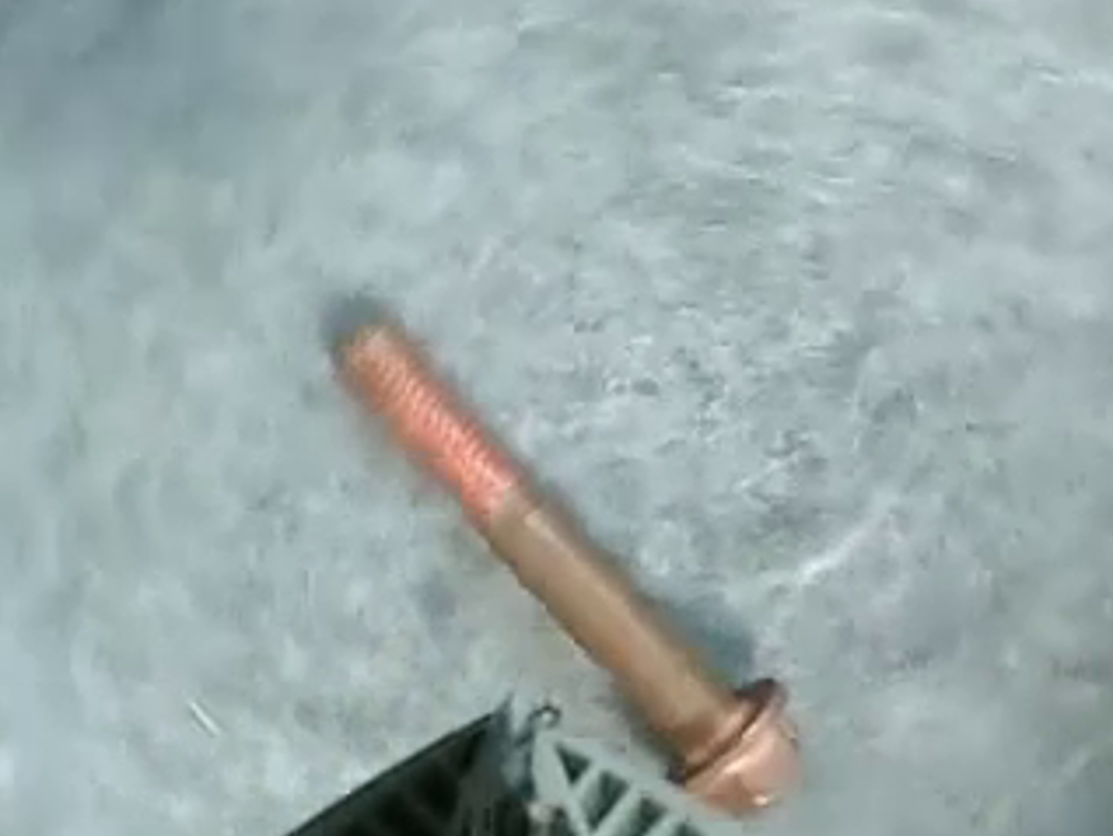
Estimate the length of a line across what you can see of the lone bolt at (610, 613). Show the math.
Physical span: about 8.2 cm
Edges: (329, 332), (787, 790)
Apparent span = sqrt((787 - 329)^2 + (790 - 332)^2) = 648 px
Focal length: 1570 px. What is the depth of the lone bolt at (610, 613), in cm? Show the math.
Depth = focal length * physical span / apparent span = 1570 * 8.2 / 648 = 19.9 cm
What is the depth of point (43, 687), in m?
0.196
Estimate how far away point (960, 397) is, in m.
0.203
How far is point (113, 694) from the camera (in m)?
0.197
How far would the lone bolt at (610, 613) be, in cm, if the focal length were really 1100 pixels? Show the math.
Depth = focal length * physical span / apparent span = 1100 * 8.2 / 648 = 13.9 cm
